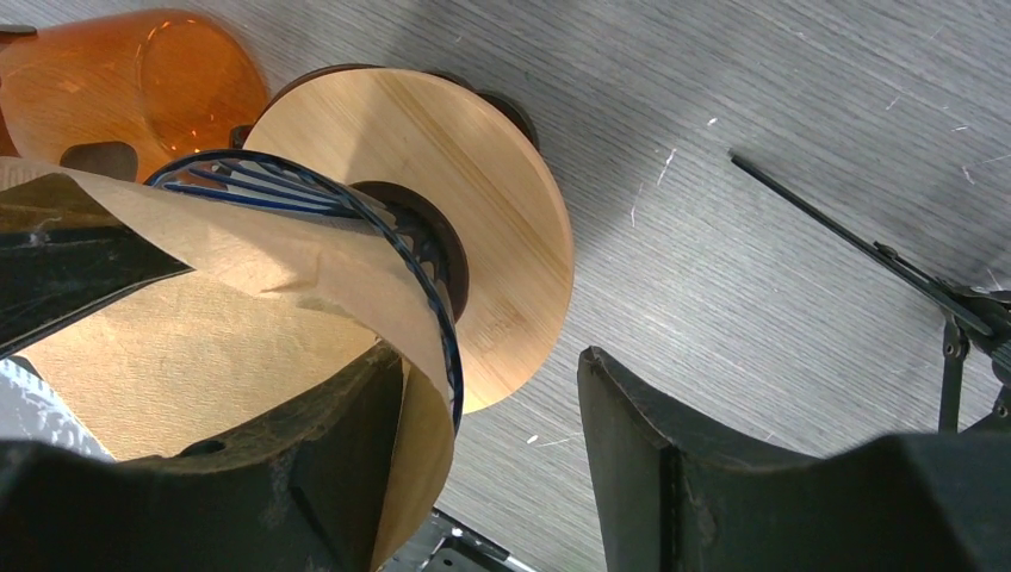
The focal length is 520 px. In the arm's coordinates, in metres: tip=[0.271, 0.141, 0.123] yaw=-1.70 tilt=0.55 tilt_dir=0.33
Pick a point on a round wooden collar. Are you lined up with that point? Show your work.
Round wooden collar: pixel (373, 124)
Where the gripper would land: (488, 354)
Offset right in the picture ~ -0.039 m
Offset up in the picture ~ 0.061 m
Picture right, in the arm's axes = (cos(yaw), sin(yaw)) = (cos(-1.70), sin(-1.70)) = (-0.129, -0.992)
Picture up, in the arm's axes = (-sin(yaw), cos(yaw)) = (0.992, -0.129)
Move = offset right * picture right + offset up * picture up = -0.039 * (-0.129, -0.992) + 0.061 * (0.992, -0.129) = (0.066, 0.031) m
Target = tip + move = (0.271, 0.141) + (0.066, 0.031) = (0.337, 0.172) m
Length of the move = sqrt(0.066**2 + 0.031**2) = 0.073 m
Lined up (within 0.02 m)? 0.073 >= 0.02, so no
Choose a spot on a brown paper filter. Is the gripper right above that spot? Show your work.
Brown paper filter: pixel (233, 334)
Where the gripper would land: (488, 354)
Offset right in the picture ~ -0.055 m
Offset up in the picture ~ 0.016 m
Picture right, in the arm's axes = (cos(yaw), sin(yaw)) = (cos(-1.70), sin(-1.70)) = (-0.129, -0.992)
Picture up, in the arm's axes = (-sin(yaw), cos(yaw)) = (0.992, -0.129)
Move = offset right * picture right + offset up * picture up = -0.055 * (-0.129, -0.992) + 0.016 * (0.992, -0.129) = (0.023, 0.052) m
Target = tip + move = (0.271, 0.141) + (0.023, 0.052) = (0.294, 0.193) m
Length of the move = sqrt(0.023**2 + 0.052**2) = 0.057 m
Lined up (within 0.02 m)? 0.057 >= 0.02, so no
